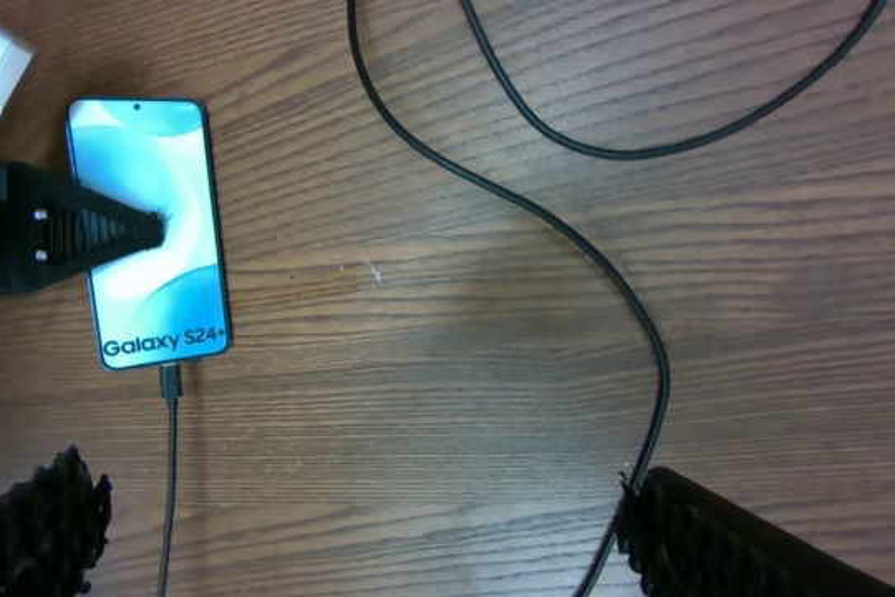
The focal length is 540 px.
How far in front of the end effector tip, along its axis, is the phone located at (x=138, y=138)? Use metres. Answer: Roughly 0.260 m ahead of the tips.
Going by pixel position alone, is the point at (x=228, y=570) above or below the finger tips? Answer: In the frame, the point at (x=228, y=570) is below the finger tips.
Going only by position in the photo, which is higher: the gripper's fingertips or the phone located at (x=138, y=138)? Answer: In the photo, the phone located at (x=138, y=138) appears higher than the gripper's fingertips.
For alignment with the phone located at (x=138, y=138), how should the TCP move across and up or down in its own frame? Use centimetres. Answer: Shift 14.6 cm left and 2.4 cm up.
